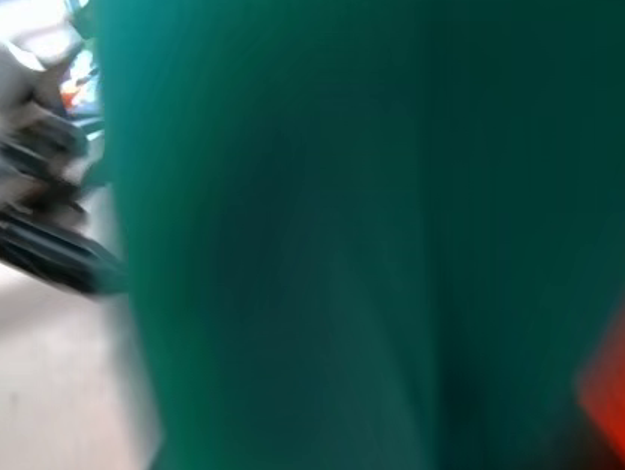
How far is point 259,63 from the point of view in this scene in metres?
0.068

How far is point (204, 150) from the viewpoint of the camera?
0.232ft

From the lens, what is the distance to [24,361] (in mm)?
331

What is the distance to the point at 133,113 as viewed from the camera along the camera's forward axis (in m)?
0.071

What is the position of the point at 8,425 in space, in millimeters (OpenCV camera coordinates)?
(-151, 95, 285)

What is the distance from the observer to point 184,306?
0.249 ft

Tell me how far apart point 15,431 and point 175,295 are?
0.256 metres

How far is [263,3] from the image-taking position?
0.063 m

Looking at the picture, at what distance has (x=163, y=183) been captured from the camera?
7.2 cm

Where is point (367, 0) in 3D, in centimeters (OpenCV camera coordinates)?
(0.6, -2.6, 6.7)

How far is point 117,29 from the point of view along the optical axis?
0.066 metres

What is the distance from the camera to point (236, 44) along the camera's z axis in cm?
6.7

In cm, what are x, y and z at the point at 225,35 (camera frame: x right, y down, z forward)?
(-1.0, -2.2, 6.7)
